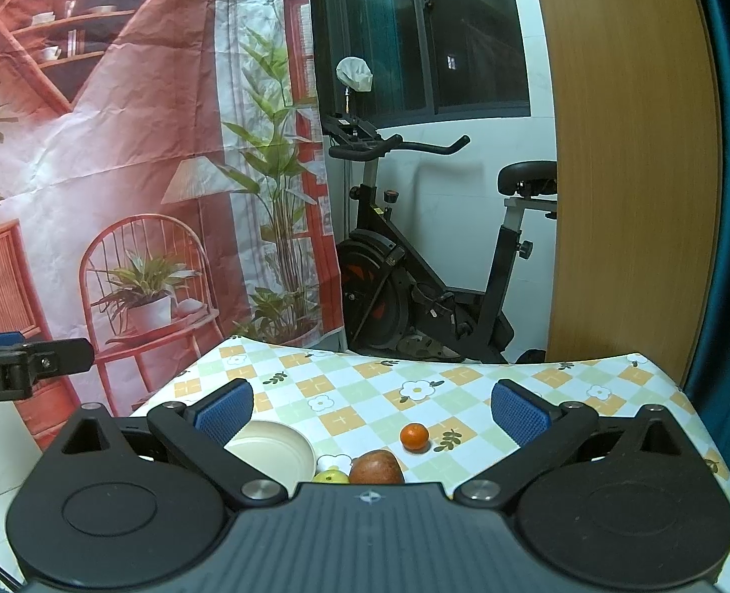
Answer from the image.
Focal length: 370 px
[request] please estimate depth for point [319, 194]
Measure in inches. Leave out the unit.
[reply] 51
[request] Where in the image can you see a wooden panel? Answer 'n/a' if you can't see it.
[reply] [632, 160]
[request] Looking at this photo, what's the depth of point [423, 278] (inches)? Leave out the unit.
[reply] 50
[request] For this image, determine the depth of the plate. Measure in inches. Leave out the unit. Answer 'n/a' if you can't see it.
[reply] 18
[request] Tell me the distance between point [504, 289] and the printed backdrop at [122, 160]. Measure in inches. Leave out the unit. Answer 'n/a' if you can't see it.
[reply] 45
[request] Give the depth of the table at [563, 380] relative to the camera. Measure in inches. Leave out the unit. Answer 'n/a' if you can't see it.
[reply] 21
